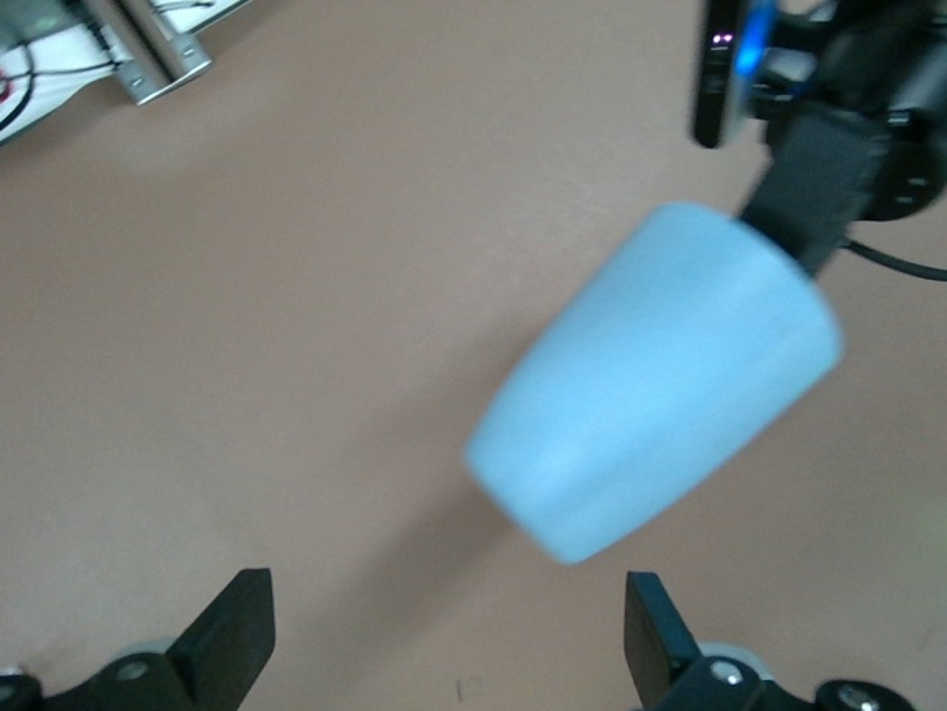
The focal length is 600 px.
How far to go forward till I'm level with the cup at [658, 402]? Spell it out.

seven centimetres

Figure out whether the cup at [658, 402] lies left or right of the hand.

right

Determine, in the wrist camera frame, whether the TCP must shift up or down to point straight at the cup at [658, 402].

up

